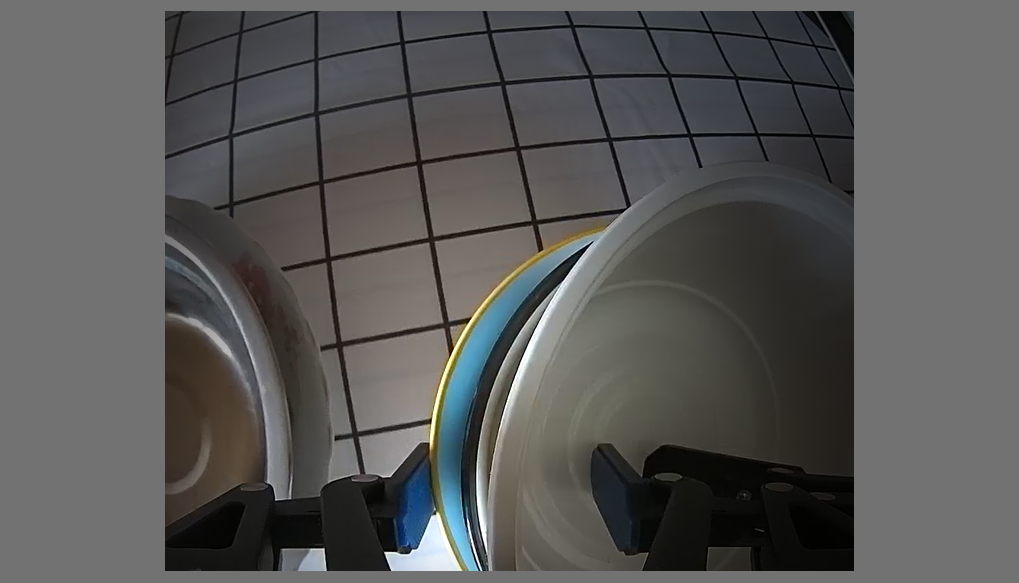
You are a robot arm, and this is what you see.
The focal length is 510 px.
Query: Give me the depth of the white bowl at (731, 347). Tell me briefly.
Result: Maybe 0.159 m.
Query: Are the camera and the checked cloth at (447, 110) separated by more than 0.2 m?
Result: Yes
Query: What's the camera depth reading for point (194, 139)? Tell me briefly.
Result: Looks like 0.226 m.
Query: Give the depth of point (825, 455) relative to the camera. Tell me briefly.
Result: The depth is 0.141 m.
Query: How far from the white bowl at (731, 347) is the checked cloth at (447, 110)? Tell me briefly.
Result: Roughly 0.173 m.
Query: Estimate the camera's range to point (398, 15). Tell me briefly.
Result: Looks like 0.255 m.
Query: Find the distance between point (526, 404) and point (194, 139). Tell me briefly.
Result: 0.241 m or so.
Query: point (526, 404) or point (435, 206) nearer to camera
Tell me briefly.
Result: It looks like point (526, 404) is nearer.
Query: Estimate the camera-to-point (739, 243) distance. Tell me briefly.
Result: Roughly 0.140 m.
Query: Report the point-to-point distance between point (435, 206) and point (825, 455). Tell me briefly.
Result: Close to 0.191 m.
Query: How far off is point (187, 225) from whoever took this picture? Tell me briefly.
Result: Roughly 0.156 m.
